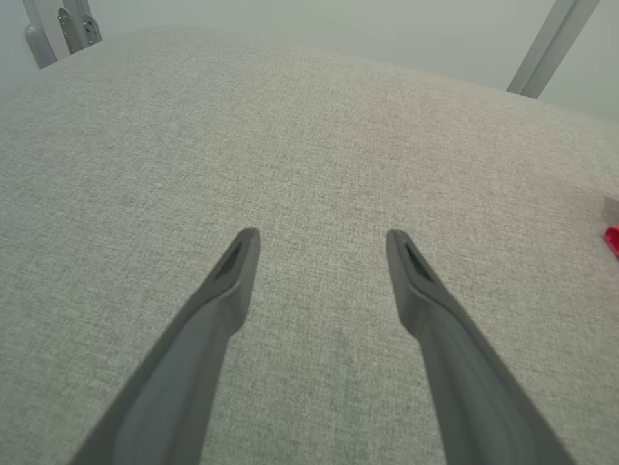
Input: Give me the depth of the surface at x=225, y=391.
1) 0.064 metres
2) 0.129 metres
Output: 2
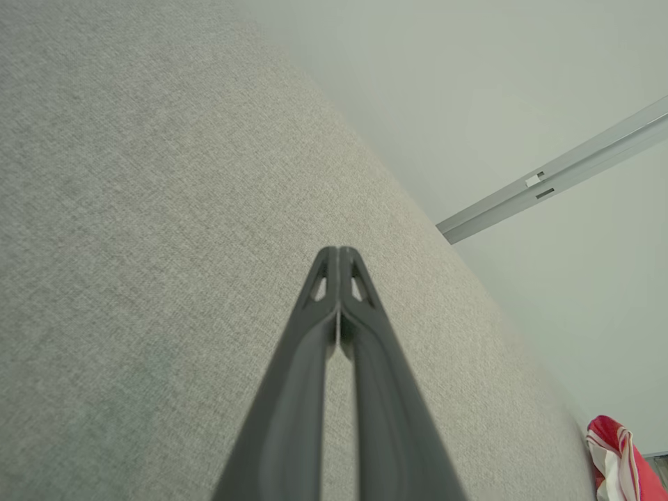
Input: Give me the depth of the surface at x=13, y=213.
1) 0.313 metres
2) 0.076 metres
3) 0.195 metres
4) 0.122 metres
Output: 4
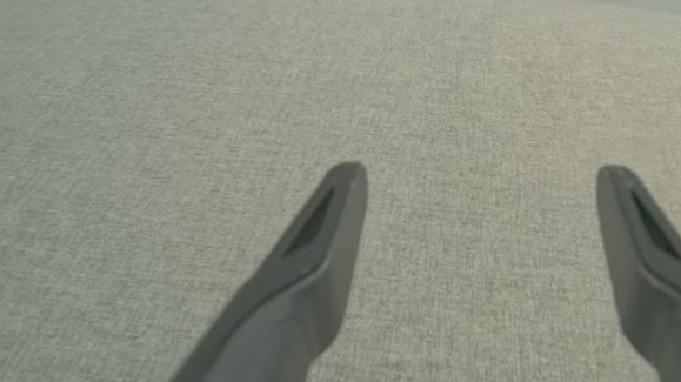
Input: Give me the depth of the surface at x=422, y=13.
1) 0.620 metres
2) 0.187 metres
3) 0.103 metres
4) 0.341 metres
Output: 4
